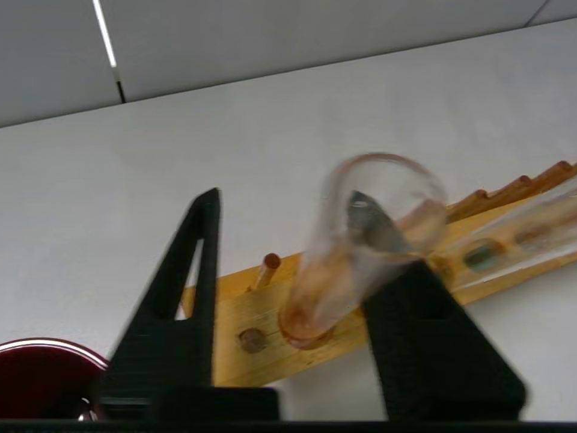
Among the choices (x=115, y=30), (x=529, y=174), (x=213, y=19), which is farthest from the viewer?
(x=529, y=174)

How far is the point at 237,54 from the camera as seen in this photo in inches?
11.42

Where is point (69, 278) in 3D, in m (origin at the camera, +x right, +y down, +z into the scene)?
(-0.135, 0.038, 0.227)

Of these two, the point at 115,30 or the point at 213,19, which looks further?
the point at 213,19

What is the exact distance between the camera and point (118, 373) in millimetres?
67

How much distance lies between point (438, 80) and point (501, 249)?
0.729 ft

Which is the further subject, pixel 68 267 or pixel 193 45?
pixel 193 45

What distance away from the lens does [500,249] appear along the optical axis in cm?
18.5

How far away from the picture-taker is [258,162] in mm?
286

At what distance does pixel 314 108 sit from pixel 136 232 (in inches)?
6.75

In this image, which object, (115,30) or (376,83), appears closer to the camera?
(115,30)

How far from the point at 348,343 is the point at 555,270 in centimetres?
21.4

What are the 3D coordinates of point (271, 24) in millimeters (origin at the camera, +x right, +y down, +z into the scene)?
(-13, -139, 278)

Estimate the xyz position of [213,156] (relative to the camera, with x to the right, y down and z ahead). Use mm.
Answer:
(-56, -44, 282)

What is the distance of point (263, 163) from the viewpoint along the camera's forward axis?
287mm

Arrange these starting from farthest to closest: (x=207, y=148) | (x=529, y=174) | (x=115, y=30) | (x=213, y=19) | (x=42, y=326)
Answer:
(x=529, y=174), (x=207, y=148), (x=213, y=19), (x=115, y=30), (x=42, y=326)

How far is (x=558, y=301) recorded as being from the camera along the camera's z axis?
282mm

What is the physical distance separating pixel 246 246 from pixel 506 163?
0.223 m

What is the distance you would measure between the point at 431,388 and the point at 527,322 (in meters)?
0.245

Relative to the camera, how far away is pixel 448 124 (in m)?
0.336

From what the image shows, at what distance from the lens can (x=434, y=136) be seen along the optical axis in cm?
32.7

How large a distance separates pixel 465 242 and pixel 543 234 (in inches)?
1.62

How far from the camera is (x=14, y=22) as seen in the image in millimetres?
203
